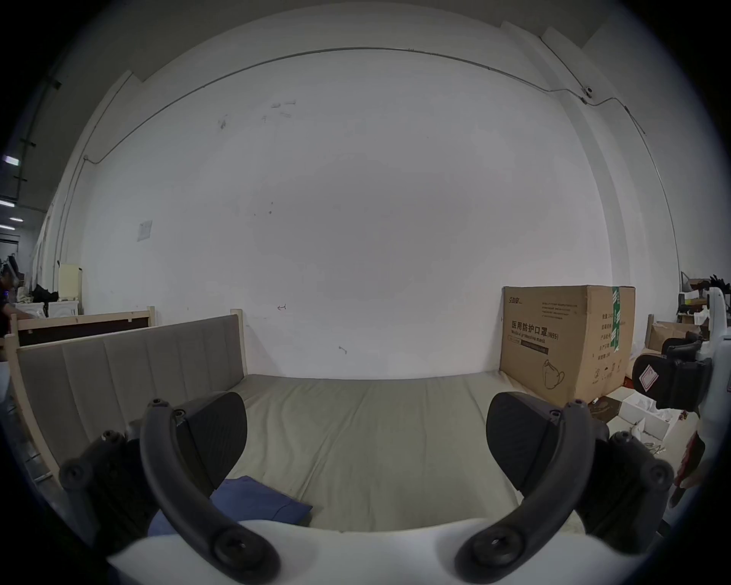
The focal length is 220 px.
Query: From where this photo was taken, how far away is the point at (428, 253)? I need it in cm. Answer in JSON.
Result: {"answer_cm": 111.9}
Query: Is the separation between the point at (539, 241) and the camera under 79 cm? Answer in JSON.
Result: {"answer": false}
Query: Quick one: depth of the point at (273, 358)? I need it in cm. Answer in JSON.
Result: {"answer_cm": 111.9}
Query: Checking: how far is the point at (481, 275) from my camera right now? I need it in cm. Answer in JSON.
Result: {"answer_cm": 111.5}
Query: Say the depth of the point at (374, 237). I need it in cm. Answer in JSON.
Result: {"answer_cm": 111.9}
